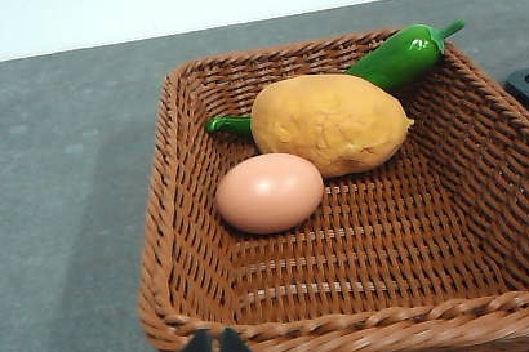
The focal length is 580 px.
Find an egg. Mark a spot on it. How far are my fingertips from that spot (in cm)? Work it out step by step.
Where the fingertips would meet: pixel (220, 346), depth ≈ 12.3 cm
Egg: pixel (269, 192), depth ≈ 31.0 cm
Forward = object depth − fingertip depth = 31.0 − 12.3 = 18.7 cm
Right of the fingertips ≈ 2.7 cm
Down from the fingertips ≈ -3.6 cm
Distance = √(forward² + right² + down²) = √(18.7² + 2.7² + (-3.6)²) = 19.2 cm
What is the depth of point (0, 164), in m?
0.48
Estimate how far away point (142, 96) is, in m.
0.56
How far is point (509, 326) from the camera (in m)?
0.19
